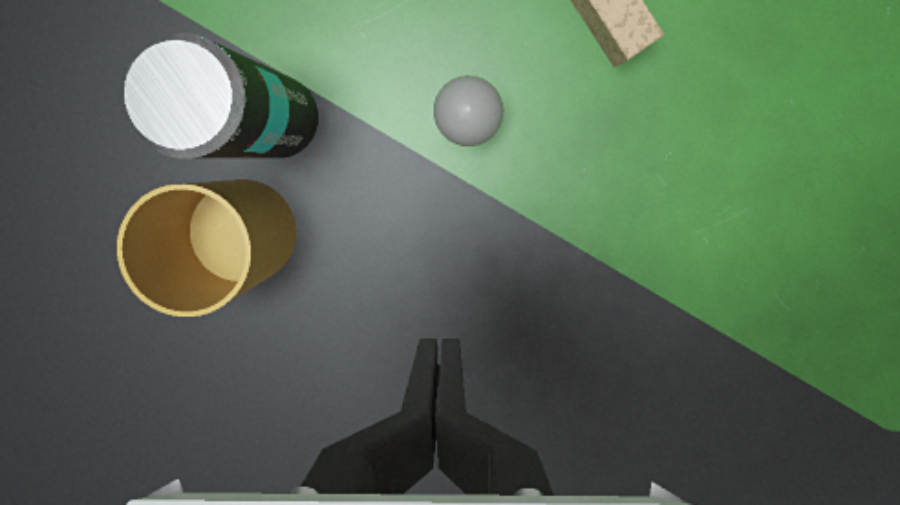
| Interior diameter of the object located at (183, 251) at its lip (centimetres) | 6.4 |
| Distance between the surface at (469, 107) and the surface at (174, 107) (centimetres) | 15.4 |
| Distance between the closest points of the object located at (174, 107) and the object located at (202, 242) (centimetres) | 1.7 |
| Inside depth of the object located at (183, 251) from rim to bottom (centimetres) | 7.4 |
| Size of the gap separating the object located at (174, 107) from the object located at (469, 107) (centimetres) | 7.4 |
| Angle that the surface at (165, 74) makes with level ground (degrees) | 0 |
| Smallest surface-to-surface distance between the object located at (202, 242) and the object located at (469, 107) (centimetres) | 11.0 |
